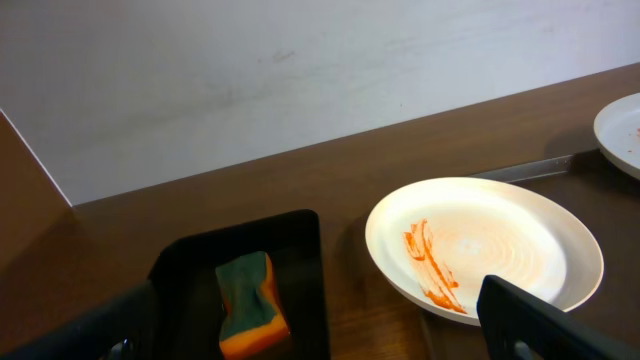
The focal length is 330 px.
Which way in the image, up or down, should the robot move the brown tray at 578,180 to put it at the sponge at 254,330? -> down
Going by the photo, to move the brown tray at 578,180 to where the sponge at 254,330 is, would you go right or left? -> left
